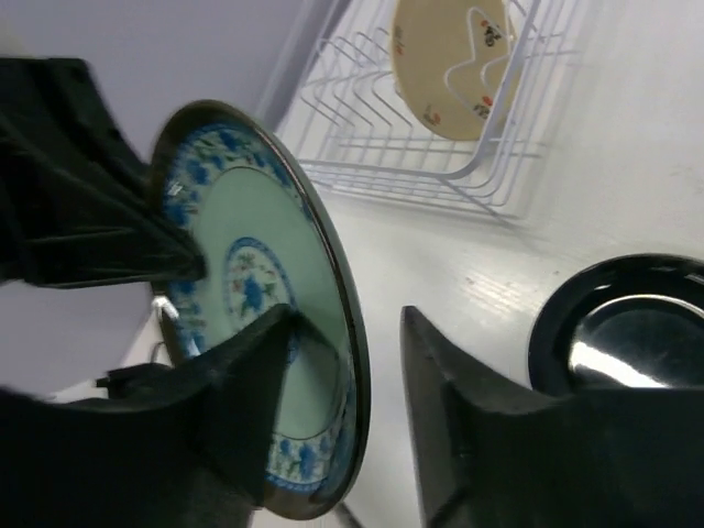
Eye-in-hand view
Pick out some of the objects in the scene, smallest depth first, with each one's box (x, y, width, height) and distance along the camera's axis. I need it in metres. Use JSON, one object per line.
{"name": "black plate", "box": [529, 254, 175, 142], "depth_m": 0.302}
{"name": "white wire dish rack", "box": [279, 0, 304, 215], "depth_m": 0.585}

